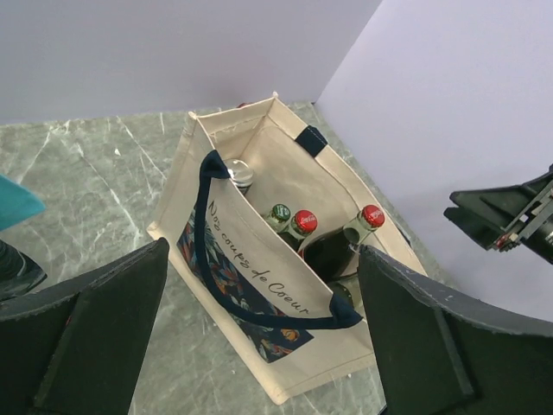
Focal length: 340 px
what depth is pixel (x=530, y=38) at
Approximately 64.0 centimetres
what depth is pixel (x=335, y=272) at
Approximately 42.9 centimetres
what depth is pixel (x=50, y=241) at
Approximately 48.1 centimetres
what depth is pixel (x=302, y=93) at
Approximately 97.1 centimetres
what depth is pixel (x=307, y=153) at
Approximately 47.1 centimetres
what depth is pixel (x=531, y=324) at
Approximately 6.5 centimetres
